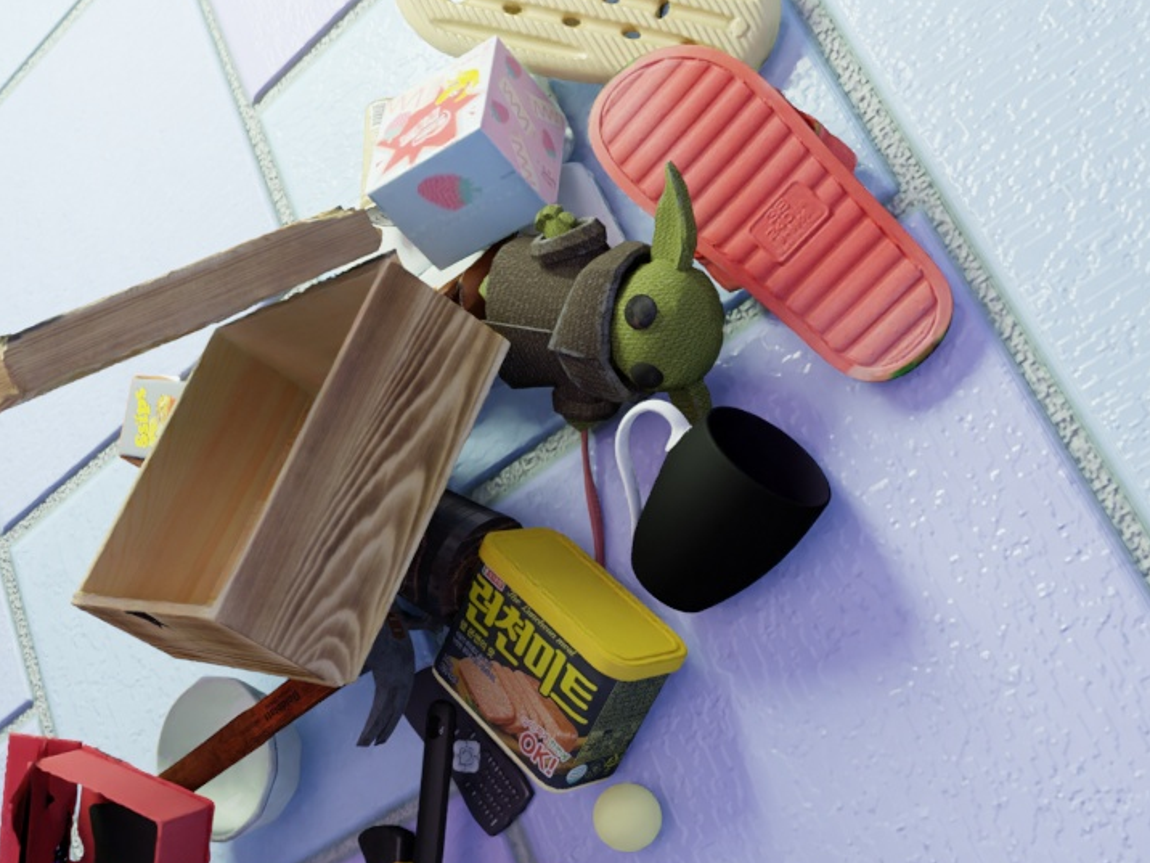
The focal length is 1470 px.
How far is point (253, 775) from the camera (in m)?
1.02
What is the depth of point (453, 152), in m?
0.88
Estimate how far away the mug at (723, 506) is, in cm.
83.1
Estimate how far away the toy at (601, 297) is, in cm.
86.5
